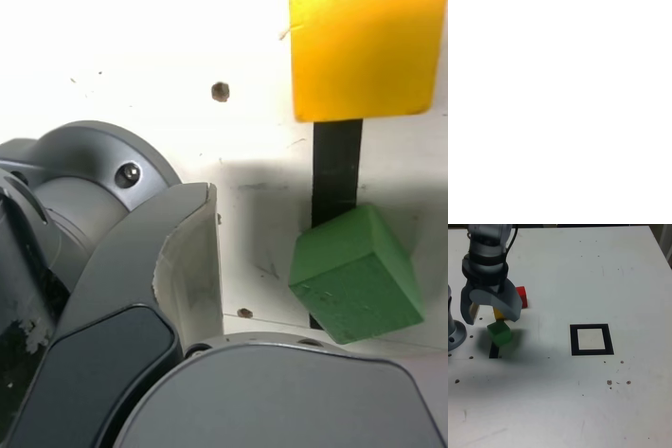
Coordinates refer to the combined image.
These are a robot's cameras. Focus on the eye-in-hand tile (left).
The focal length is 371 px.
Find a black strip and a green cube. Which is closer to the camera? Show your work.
Black strip: pixel (335, 172), depth ≈ 16.8 cm
Green cube: pixel (358, 274), depth ≈ 14.4 cm
Depths: 14.4 < 16.8
Closer to the camera: green cube
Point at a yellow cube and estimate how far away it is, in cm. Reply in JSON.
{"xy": [366, 51], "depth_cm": 10.5}
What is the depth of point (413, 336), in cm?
20.2
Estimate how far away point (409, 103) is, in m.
0.11
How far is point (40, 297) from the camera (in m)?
0.14
